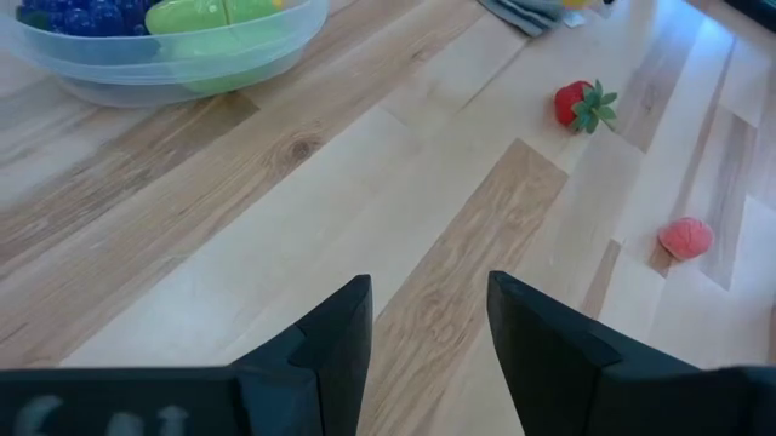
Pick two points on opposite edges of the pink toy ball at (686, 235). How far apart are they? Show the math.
Physical size: about 2.5 cm
Opposite edges: (678, 219), (696, 255)
Size in the image = sqrt((696 - 678)^2 + (255 - 219)^2) = 40 px
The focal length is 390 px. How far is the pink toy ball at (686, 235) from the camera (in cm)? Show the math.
Depth = focal length * physical size / size in the image = 390 * 2.5 / 40 = 24.4 cm
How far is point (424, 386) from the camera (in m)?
0.184
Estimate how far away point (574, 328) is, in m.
0.070
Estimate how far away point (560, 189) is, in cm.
26.8
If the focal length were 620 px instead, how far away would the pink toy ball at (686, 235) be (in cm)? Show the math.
Depth = focal length * physical size / size in the image = 620 * 2.5 / 40 = 38.8 cm
